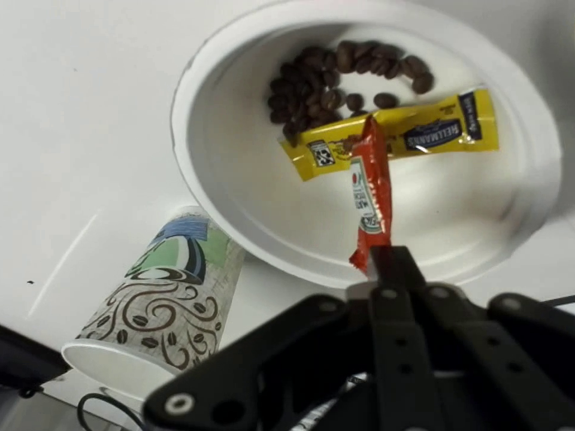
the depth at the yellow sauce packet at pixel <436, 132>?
Maybe 18.6 centimeters.
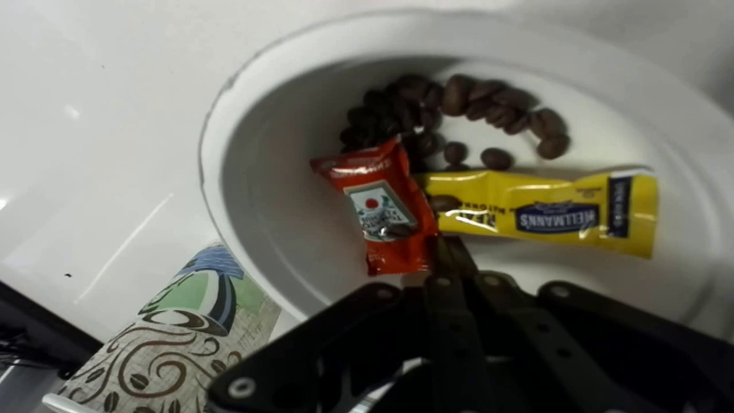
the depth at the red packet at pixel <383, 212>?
Maybe 16.5 centimeters.
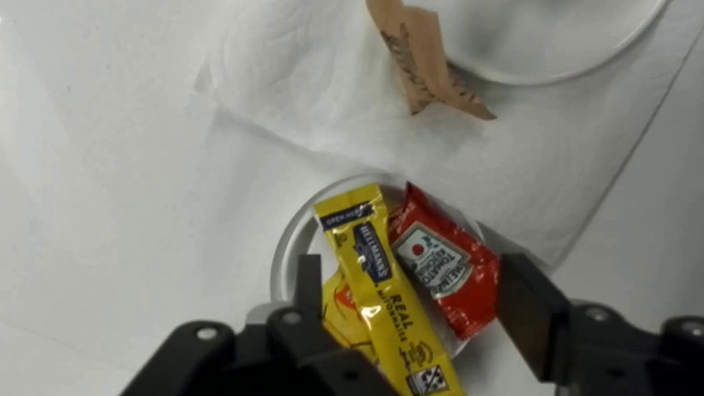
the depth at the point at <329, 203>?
Maybe 21.6 centimeters.
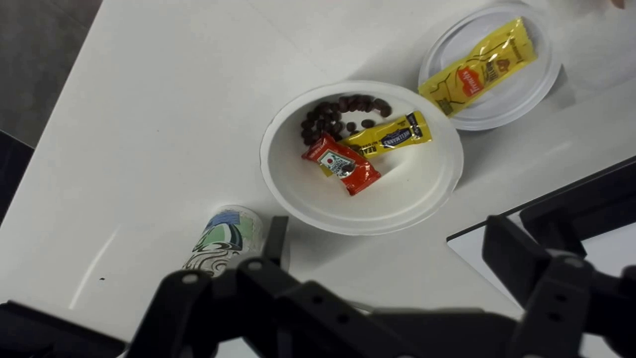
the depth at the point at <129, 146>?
Maybe 36.2 centimeters.
